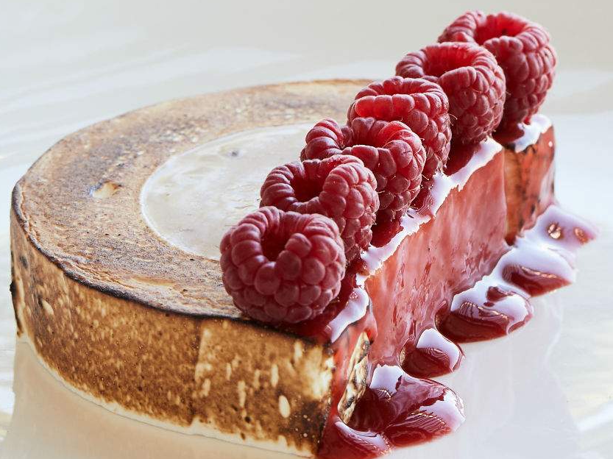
Query: What's the physical length of the fresh raspberry at (512, 58) in cm?
Result: 2.2 cm
